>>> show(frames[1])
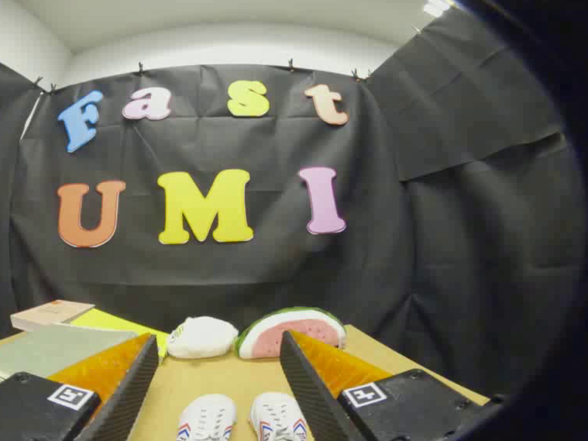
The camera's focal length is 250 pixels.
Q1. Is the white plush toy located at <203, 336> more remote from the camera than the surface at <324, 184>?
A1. No

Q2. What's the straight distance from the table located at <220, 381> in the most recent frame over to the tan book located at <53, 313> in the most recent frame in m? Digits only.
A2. 0.481

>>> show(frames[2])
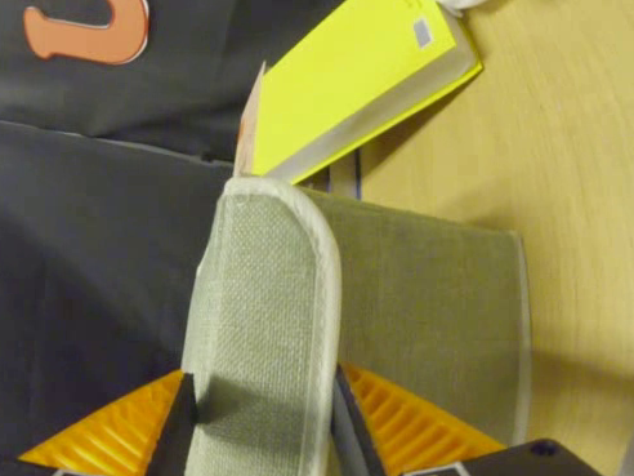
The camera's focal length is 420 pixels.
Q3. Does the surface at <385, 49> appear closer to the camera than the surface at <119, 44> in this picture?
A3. Yes

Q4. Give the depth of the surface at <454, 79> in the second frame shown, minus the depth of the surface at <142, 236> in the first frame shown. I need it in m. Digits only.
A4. -0.498

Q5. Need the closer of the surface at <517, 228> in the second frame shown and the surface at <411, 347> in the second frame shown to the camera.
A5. surface at <411, 347> in the second frame shown

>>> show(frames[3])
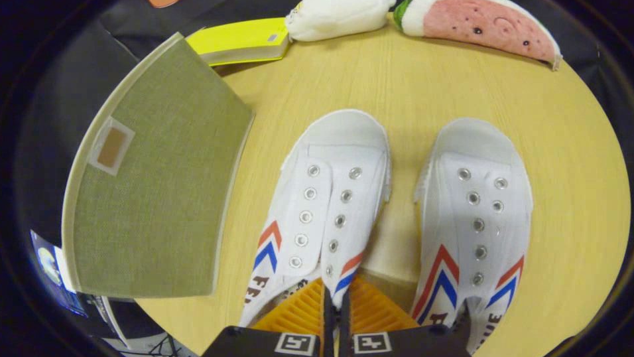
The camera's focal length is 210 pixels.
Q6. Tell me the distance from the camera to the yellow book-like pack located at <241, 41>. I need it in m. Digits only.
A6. 0.292

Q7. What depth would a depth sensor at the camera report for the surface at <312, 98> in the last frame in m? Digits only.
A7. 0.247

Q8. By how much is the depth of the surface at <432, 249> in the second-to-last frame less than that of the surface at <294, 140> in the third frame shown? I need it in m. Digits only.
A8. 0.046

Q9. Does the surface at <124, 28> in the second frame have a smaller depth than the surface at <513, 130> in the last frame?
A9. No

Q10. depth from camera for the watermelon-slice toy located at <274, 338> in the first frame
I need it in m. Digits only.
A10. 0.534

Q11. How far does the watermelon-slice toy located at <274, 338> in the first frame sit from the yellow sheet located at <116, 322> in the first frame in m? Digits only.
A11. 0.425

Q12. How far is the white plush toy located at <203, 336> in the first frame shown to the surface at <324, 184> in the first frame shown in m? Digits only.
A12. 0.752

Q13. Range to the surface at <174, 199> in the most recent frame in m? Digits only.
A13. 0.161

